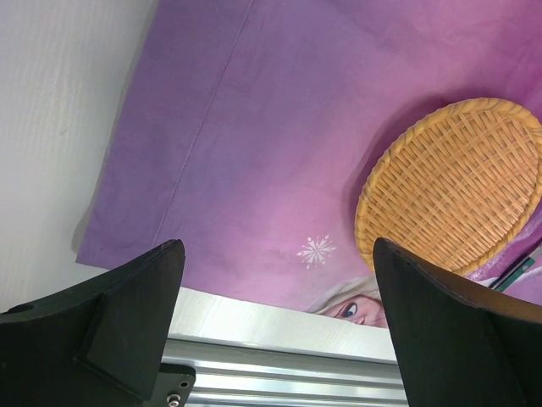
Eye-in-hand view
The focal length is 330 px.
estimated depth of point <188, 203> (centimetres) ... 24
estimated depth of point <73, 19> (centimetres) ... 18
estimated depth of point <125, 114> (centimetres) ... 21
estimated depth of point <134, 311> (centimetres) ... 10
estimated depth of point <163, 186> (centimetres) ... 23
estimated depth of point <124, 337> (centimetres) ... 9
